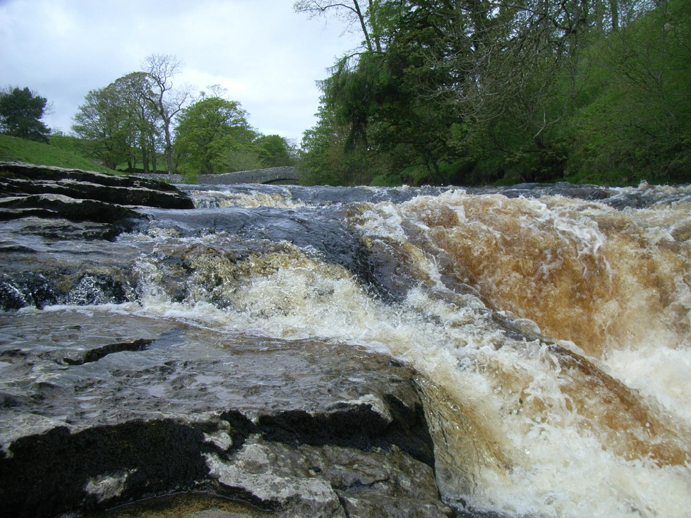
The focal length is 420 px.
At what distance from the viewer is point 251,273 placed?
4911mm

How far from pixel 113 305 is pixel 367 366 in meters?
2.61

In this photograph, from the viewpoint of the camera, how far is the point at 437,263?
562 centimetres

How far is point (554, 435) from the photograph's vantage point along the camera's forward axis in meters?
2.83

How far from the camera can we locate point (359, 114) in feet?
67.9

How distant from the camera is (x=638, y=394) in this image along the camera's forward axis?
322cm

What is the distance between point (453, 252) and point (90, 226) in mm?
4953

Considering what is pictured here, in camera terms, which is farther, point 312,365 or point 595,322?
point 595,322

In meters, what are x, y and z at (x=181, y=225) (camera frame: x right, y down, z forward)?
(-2.48, -0.51, 6.43)

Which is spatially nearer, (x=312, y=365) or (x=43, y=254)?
(x=312, y=365)

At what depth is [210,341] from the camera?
3.31 m

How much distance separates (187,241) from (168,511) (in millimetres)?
4380

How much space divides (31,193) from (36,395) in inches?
252

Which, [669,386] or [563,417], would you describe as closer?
[563,417]

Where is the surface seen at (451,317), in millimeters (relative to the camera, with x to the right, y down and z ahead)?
(1062, 582, 4257)

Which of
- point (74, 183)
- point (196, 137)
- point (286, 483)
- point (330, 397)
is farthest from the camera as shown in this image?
point (196, 137)

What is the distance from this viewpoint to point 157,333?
3.28 m

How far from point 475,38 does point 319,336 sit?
6427mm

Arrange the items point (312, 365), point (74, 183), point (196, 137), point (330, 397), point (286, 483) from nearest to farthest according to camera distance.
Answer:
point (286, 483) < point (330, 397) < point (312, 365) < point (74, 183) < point (196, 137)

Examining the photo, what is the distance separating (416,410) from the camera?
2.63 m

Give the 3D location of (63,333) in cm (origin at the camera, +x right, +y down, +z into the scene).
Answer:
(-197, 52, 297)

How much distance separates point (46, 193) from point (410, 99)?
1658 centimetres

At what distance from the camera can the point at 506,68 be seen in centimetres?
663
